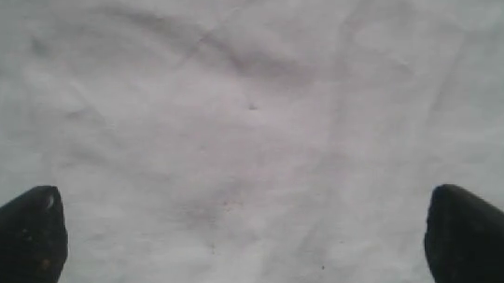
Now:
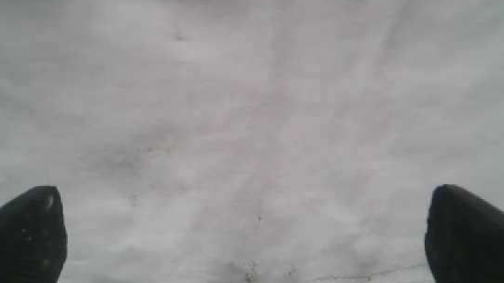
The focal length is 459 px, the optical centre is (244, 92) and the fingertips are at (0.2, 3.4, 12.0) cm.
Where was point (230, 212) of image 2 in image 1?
[295, 260]
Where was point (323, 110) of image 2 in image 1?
[378, 167]
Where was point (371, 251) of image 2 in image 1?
out of view
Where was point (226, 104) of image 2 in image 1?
[291, 162]
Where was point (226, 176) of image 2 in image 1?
[292, 226]
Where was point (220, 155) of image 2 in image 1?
[287, 208]
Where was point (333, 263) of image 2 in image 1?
out of view
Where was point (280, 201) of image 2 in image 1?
[341, 251]
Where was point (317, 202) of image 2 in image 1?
[374, 251]
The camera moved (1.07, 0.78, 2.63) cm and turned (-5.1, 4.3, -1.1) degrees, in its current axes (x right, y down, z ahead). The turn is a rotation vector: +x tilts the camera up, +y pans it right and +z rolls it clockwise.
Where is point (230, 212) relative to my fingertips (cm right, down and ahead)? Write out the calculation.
Match in image 1: (295, 260)
Lens distortion: small
With the camera's turn undone = (295, 260) rotated by (5.1, -4.3, 1.1) degrees = (257, 215)
Parallax in x = 257 - 230 = 27 px
Pixels from centre = 257 - 244 = 13 px
Depth = (focal length * move right - pixels from centre * move ahead) / parallax = (459 * 1.07 - 13 * 2.63) / 27 = (491.13 - 34.19) / 27 = 456.94 / 27 = 16.9 cm
Right of the camera = (x - centre x) * depth / focal length = (230 - 244) * 16.9 / 459 = -0.5 cm
Down from the camera = (y - centre y) * depth / focal length = (212 - 92) * 16.9 / 459 = 4.4 cm
From the fingertips = (right, down, depth) - fingertips = (-0.5, 4.4, 16.9) - (0.2, 3.4, 12.0) = (-0.7, 1.0, 4.9) cm
Between the fingers? no
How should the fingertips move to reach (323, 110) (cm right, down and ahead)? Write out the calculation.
Match in image 1: (378, 167)
Lens distortion: small
With the camera's turn undone = (378, 167) rotated by (5.1, -4.3, 1.1) degrees = (339, 127)
Parallax in y = 127 - 110 = 17 px
Pixels from centre = 127 - 92 = 35 px
Depth = (focal length * move down - pixels from centre * move ahead) / parallax = (459 * 0.78 - 35 * 2.63) / 17 = (358.02 - 92.05) / 17 = 265.97 / 17 = 15.6 cm
Right of the camera = (x - centre x) * depth / focal length = (323 - 244) * 15.6 / 459 = 2.7 cm
Down from the camera = (y - centre y) * depth / focal length = (110 - 92) * 15.6 / 459 = 0.6 cm
From the fingertips = (right, down, depth) - fingertips = (2.7, 0.6, 15.6) - (0.2, 3.4, 12.0) = (2.5, -2.8, 3.6) cm
Between the fingers? no
